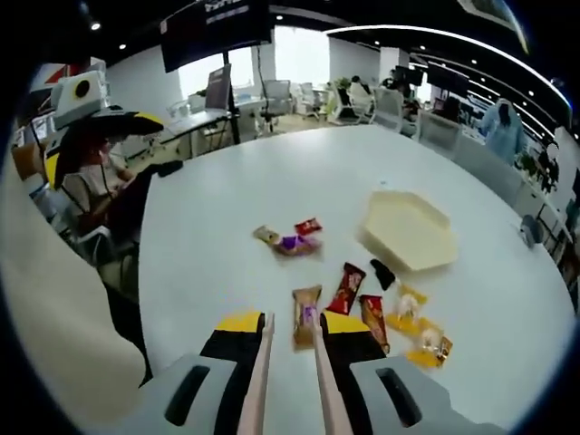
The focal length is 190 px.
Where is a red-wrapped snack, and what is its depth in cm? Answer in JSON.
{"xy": [311, 226], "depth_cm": 33.3}
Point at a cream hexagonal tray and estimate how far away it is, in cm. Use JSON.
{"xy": [405, 228], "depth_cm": 32.9}
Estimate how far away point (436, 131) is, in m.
1.21
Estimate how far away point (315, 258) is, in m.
0.29
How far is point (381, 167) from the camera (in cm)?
53.2
